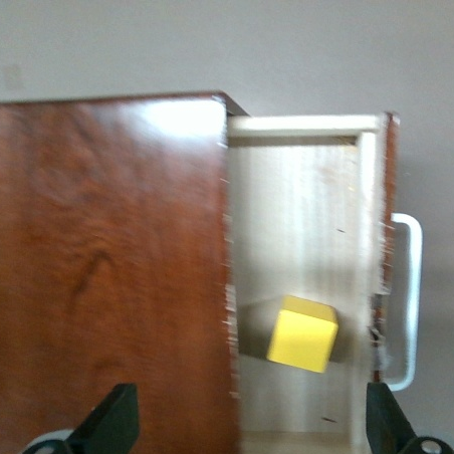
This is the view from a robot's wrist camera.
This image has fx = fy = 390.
quick check: gripper to the left of the yellow block at (306, 326)?
A) No
B) Yes
B
As seen in the picture, which way should the gripper move horizontally to make room between itself and the handle?
A) left
B) right
A
